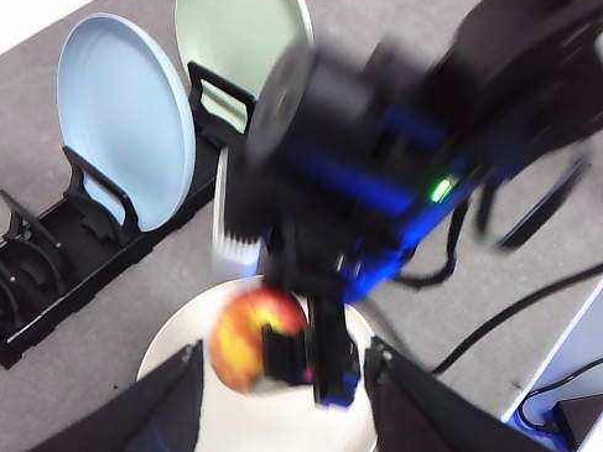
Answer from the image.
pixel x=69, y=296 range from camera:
20.0 in.
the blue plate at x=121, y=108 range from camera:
21.5 in.
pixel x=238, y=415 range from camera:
17.6 in.
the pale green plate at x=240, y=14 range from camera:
23.3 in.
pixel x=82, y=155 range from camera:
22.5 in.
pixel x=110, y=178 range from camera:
22.6 in.
